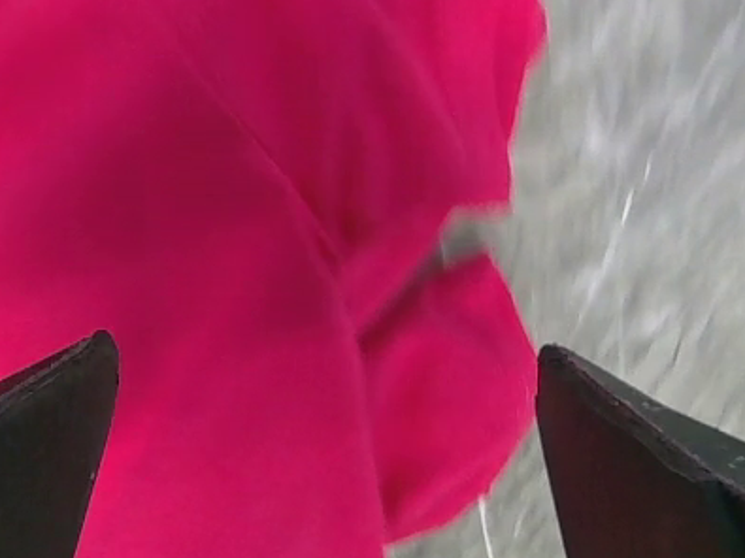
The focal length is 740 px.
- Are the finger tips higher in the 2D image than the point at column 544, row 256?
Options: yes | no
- no
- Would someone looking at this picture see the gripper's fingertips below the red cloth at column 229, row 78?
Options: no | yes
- yes
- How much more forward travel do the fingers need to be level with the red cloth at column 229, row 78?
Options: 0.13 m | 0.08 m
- 0.08 m
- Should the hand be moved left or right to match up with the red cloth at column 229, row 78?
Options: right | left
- left
